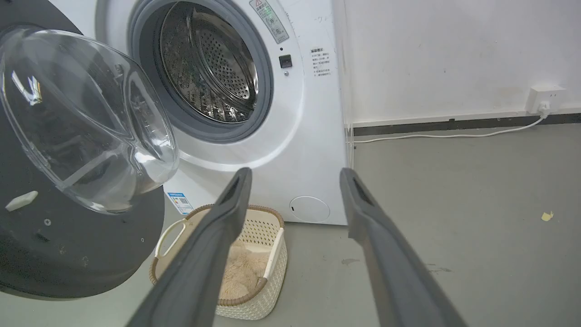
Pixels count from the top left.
* **depth order pixel 324,123 vs the beige plush toy at pixel 240,267 - farther:** The beige plush toy at pixel 240,267
* **depth order pixel 455,12 vs pixel 363,126 - farther:** Pixel 363,126
* **depth order pixel 254,54 vs pixel 335,256 - farther:** Pixel 335,256
* **depth order pixel 513,252 vs pixel 430,204 - farther:** Pixel 430,204
